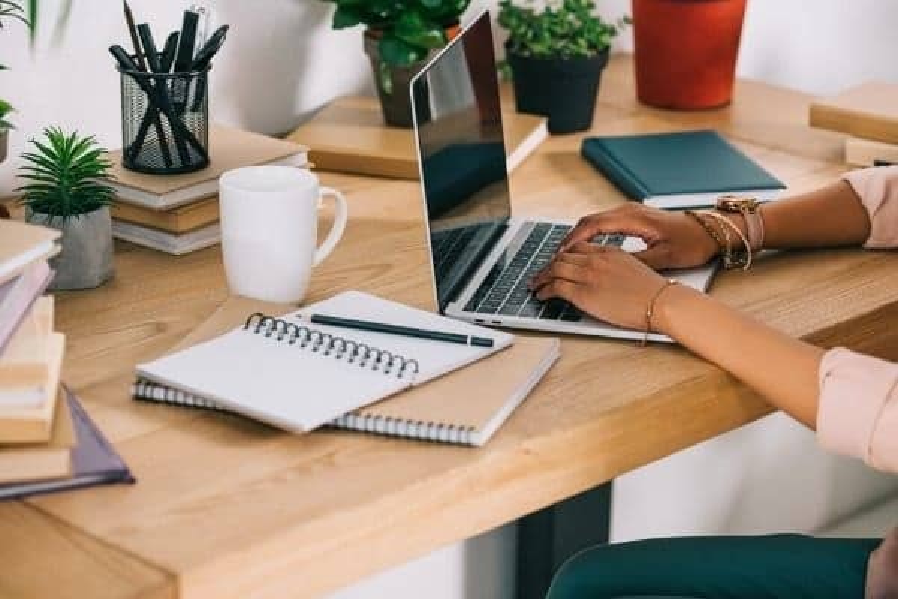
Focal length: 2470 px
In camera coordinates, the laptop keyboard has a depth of 1.6 m.
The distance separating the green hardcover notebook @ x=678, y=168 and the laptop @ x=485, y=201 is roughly 0.2 m.
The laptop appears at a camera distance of 1.6 m.
